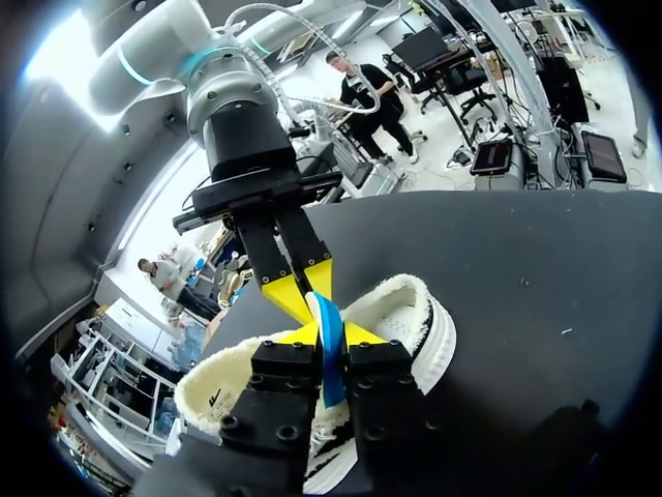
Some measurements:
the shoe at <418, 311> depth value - 11.8cm.
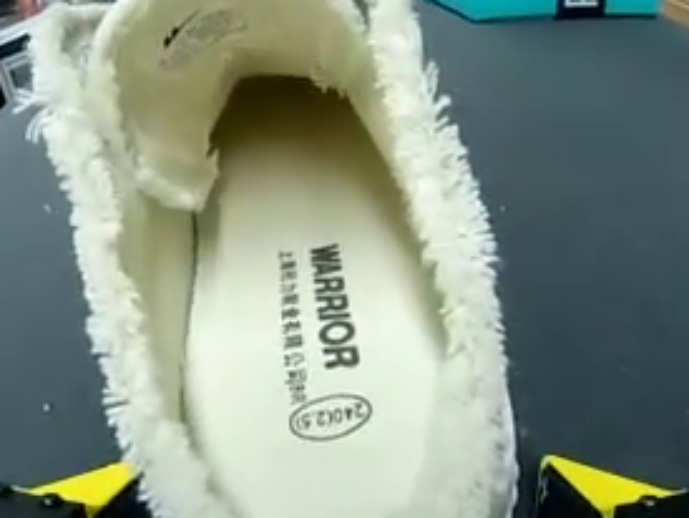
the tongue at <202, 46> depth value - 11.9cm.
